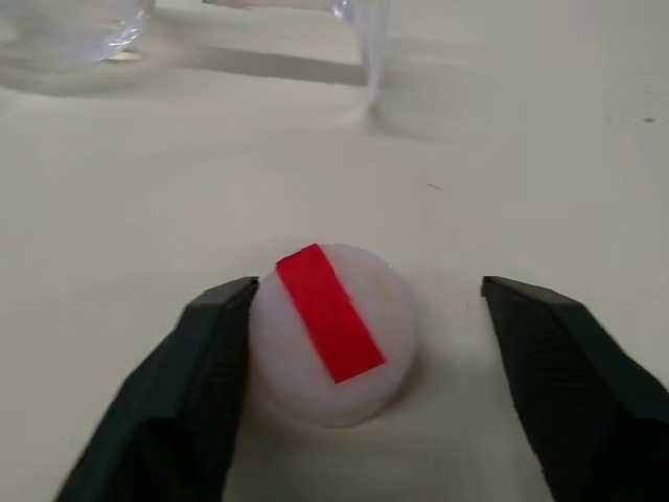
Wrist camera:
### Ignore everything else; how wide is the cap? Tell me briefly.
Best guess: 0.035 metres.

